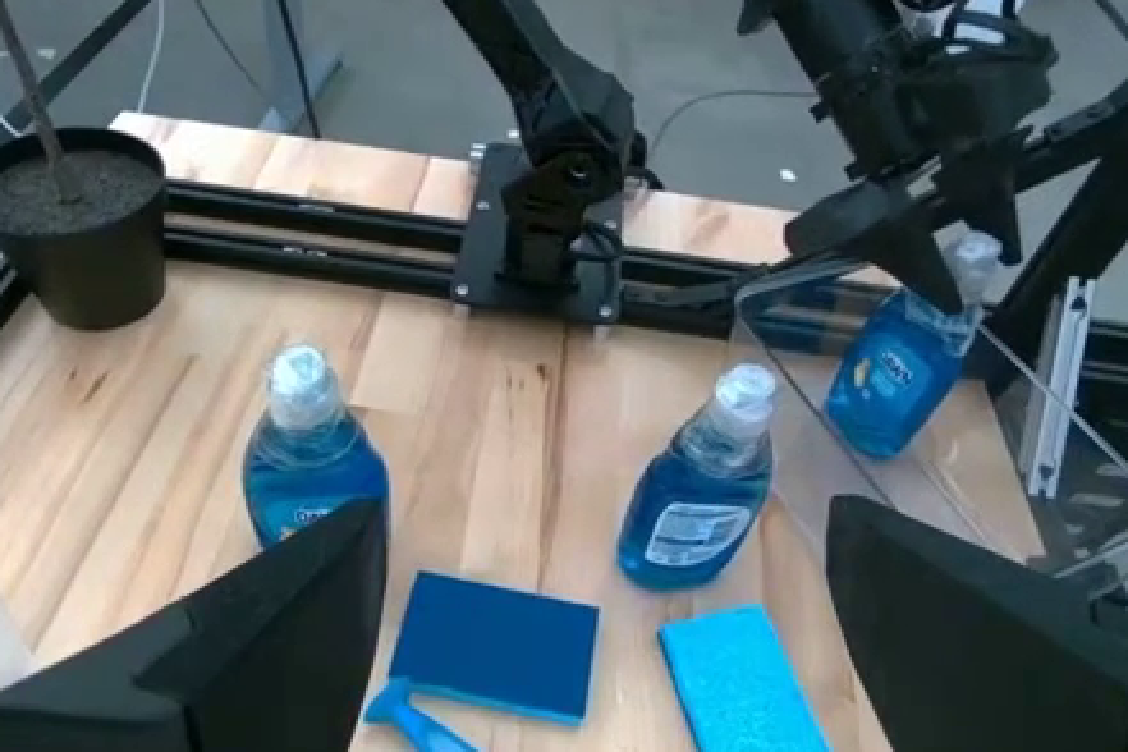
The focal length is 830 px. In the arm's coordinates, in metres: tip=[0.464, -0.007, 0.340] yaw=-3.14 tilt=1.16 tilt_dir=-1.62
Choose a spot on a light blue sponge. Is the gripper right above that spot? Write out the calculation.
Light blue sponge: at (763, 745)
Where the gripper would land: below the picture
Gap right in the picture ≈ 0.141 m
Gap up in the picture ≈ 0.117 m
Picture right, in the arm's axes = (cos(yaw), sin(yaw)) = (cos(-3.14), sin(-3.14)) = (-1.000, -0.002)
Picture up, in the arm's axes = (-sin(yaw), cos(yaw)) = (0.002, -1.000)
Move = gap right × picture right + gap up × picture up = 0.141 × (-1.000, -0.002) + 0.117 × (0.002, -1.000) = (-0.141, -0.117) m
New position = tip + move = (0.464, -0.007) + (-0.141, -0.117) = (0.323, -0.124) m
Length of the move = √((-0.141)² + (-0.117)²) = 0.183 m
Lined up (within 0.02 m)? 0.183 ≥ 0.02, so no
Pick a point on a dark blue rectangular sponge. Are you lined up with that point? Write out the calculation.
Dark blue rectangular sponge: at (494, 645)
Where the gripper would land: below the picture
Gap right in the picture ≈ 0.002 m
Gap up in the picture ≈ 0.163 m
Picture right, in the arm's axes = (cos(yaw), sin(yaw)) = (cos(-3.14), sin(-3.14)) = (-1.000, -0.002)
Picture up, in the arm's axes = (-sin(yaw), cos(yaw)) = (0.002, -1.000)
Move = gap right × picture right + gap up × picture up = 0.002 × (-1.000, -0.002) + 0.163 × (0.002, -1.000) = (-0.002, -0.163) m
New position = tip + move = (0.464, -0.007) + (-0.002, -0.163) = (0.462, -0.170) m
Length of the move = √((-0.002)² + (-0.163)²) = 0.163 m
Lined up (within 0.02 m)? 0.163 ≥ 0.02, so no
